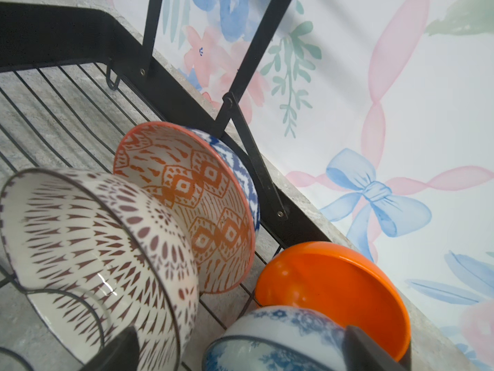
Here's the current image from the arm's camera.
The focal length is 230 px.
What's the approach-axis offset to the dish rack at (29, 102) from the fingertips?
It's 177 millimetres.
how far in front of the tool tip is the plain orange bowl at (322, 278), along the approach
76 millimetres or so.
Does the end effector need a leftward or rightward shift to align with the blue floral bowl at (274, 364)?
right
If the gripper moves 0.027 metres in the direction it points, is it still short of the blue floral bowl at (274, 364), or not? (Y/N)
Y
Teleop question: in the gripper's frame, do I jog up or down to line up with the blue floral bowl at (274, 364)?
To aim directly at the blue floral bowl at (274, 364), the end effector must shift, in its own frame, down.
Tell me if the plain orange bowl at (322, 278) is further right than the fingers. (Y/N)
Y
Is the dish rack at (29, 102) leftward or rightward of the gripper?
Left.
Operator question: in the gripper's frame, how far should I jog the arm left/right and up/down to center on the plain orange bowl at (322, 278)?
It's 65 millimetres right and 40 millimetres down in the gripper's frame.
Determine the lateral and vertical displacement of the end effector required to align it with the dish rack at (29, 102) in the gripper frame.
Aligning the claw with the dish rack at (29, 102) in the gripper's frame takes 197 millimetres left and 72 millimetres up.
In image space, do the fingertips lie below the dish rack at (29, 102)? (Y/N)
Y.
